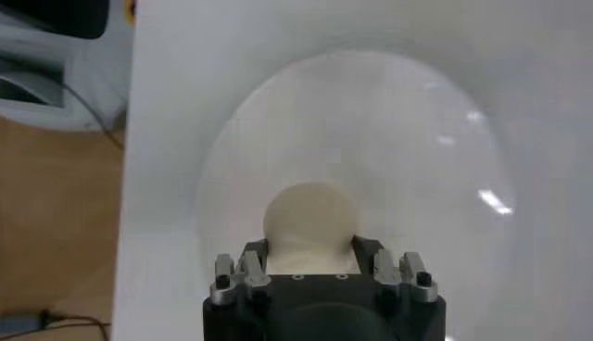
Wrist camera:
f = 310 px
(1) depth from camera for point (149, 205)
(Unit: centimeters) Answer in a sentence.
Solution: I'd say 28.3 centimeters.
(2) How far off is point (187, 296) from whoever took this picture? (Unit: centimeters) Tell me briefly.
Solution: Approximately 29.2 centimeters.
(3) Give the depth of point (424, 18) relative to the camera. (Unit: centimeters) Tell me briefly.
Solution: Roughly 31.8 centimeters.
